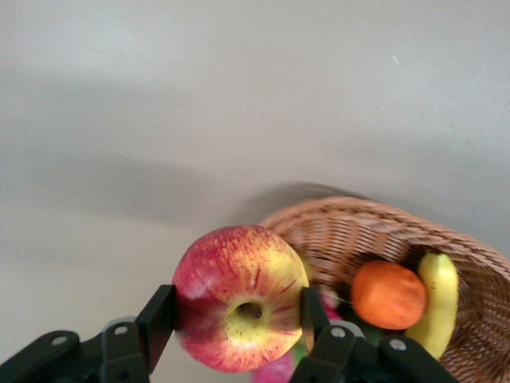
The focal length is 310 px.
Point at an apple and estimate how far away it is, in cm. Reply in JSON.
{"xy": [240, 279], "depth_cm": 14.0}
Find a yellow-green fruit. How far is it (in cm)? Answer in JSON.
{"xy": [433, 331], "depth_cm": 32.7}
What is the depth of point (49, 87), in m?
0.336
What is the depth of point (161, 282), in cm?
40.5
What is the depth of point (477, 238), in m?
0.360
